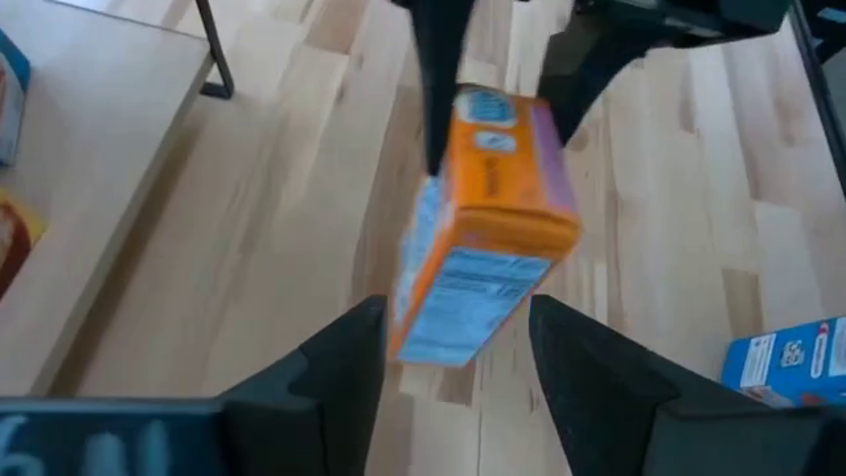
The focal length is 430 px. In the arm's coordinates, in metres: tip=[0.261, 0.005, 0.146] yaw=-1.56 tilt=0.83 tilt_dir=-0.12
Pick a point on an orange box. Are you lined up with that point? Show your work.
Orange box: pixel (495, 229)
Spot straight below the gripper: (405, 397)
Gap right in the picture ≈ 0.014 m
Gap up in the picture ≈ 0.033 m
Picture right, in the arm's axes = (cos(yaw), sin(yaw)) = (cos(-1.56), sin(-1.56)) = (0.011, -1.000)
Picture up, in the arm's axes = (-sin(yaw), cos(yaw)) = (1.000, 0.011)
Move = gap right × picture right + gap up × picture up = 0.014 × (0.011, -1.000) + 0.033 × (1.000, 0.011) = (0.033, -0.014) m
New position = tip + move = (0.261, 0.005) + (0.033, -0.014) = (0.294, -0.009) m
Distance to move = √(0.033² + (-0.014)²) = 0.036 m
Lined up (within 0.02 m)? 0.036 ≥ 0.02, so no
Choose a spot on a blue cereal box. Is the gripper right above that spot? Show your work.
Blue cereal box: pixel (785, 364)
Spot straight below the gripper: (405, 397)
Gap right in the picture ≈ 0.213 m
Gap up in the picture ≈ 0.015 m
Picture right, in the arm's axes = (cos(yaw), sin(yaw)) = (cos(-1.56), sin(-1.56)) = (0.011, -1.000)
Picture up, in the arm's axes = (-sin(yaw), cos(yaw)) = (1.000, 0.011)
Move = gap right × picture right + gap up × picture up = 0.213 × (0.011, -1.000) + 0.015 × (1.000, 0.011) = (0.017, -0.213) m
New position = tip + move = (0.261, 0.005) + (0.017, -0.213) = (0.278, -0.208) m
Distance to move = √(0.017² + (-0.213)²) = 0.214 m
Lined up (within 0.02 m)? 0.214 ≥ 0.02, so no
